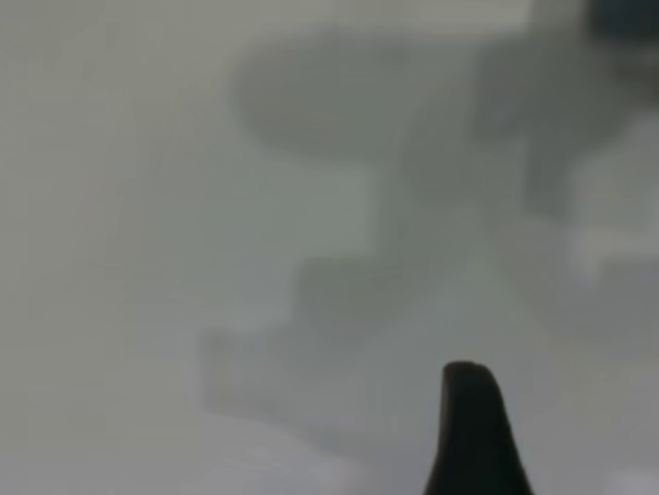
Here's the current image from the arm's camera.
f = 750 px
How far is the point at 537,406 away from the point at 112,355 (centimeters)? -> My estimate is 12.3 cm.
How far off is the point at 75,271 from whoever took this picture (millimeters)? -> 217 mm from the camera.
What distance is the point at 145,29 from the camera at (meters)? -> 0.198 m from the camera.
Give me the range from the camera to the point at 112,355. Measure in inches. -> It's roughly 8.7 in from the lens.
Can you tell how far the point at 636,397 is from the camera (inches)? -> The depth is 8.1 in.
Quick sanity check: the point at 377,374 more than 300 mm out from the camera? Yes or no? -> No.
